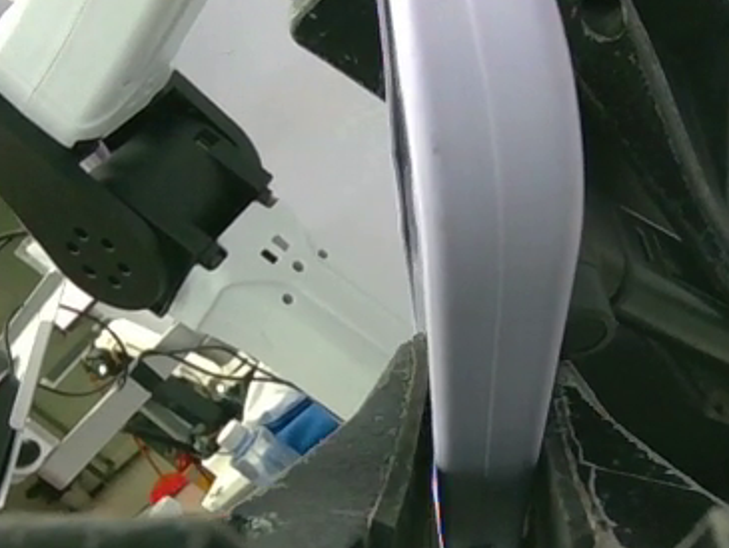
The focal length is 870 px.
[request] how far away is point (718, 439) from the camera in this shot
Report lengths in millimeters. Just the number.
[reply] 165
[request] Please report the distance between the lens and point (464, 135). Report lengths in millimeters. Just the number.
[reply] 70
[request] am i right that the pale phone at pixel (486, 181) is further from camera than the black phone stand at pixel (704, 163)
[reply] Nope
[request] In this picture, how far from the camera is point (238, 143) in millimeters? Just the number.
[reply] 437
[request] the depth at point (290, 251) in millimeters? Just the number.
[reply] 426
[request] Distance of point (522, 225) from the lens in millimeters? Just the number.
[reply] 73
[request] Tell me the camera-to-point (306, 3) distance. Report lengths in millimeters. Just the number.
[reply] 175
